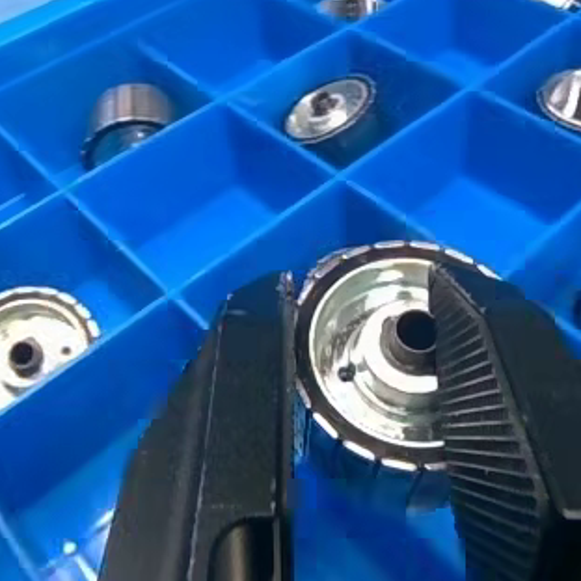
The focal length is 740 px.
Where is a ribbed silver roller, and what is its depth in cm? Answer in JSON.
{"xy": [367, 326], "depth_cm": 10.0}
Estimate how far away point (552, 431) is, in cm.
6.5
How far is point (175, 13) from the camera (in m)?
0.257
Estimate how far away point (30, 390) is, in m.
0.154
